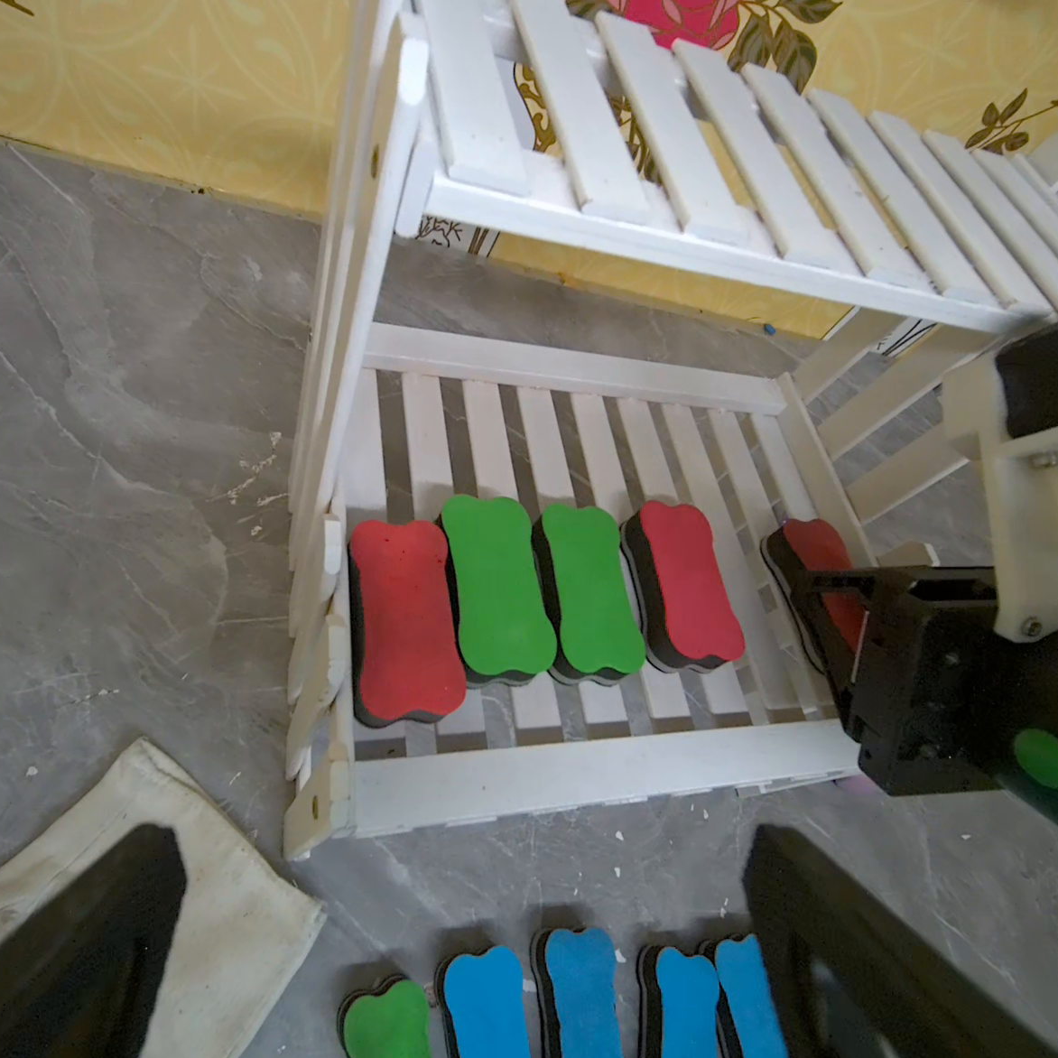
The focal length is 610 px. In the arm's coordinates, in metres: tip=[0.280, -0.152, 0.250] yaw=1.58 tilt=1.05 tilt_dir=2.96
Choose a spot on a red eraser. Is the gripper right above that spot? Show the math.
Red eraser: at (411, 663)
Spot straight below the gripper: (305, 894)
Error right in the image ≈ 0.015 m
Error up in the image ≈ 0.062 m
Image right, in the arm's axes = (cos(yaw), sin(yaw)) = (cos(1.58), sin(1.58)) = (-0.009, 1.000)
Image up, in the arm's axes = (-sin(yaw), cos(yaw)) = (-1.000, -0.009)
Move = error right × image right + error up × image up = 0.015 × (-0.009, 1.000) + 0.062 × (-1.000, -0.009) = (-0.062, 0.014) m
Target = tip + move = (0.280, -0.152) + (-0.062, 0.014) = (0.218, -0.138) m
Length of the move = √((-0.062)² + 0.014²) = 0.064 m
Lined up (within 0.02 m)? 0.064 ≥ 0.02, so no
